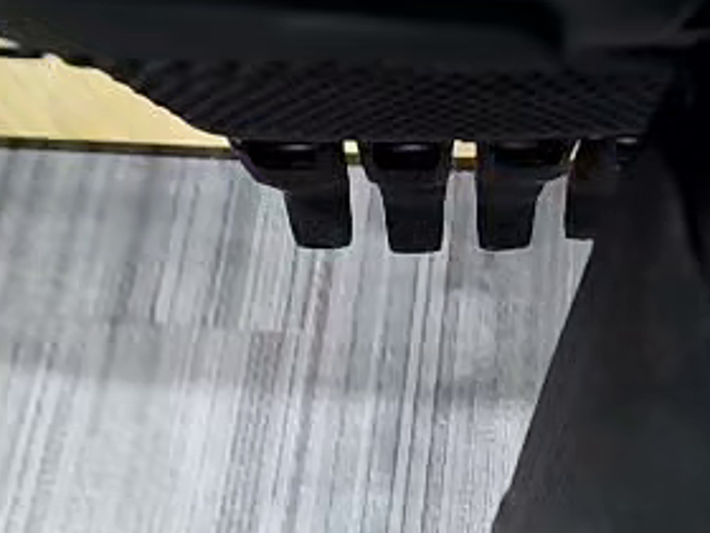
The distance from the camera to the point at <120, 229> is seventy-six centimetres.
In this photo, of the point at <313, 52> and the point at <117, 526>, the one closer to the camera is the point at <313, 52>.
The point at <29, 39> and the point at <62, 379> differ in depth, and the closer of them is the point at <29, 39>.
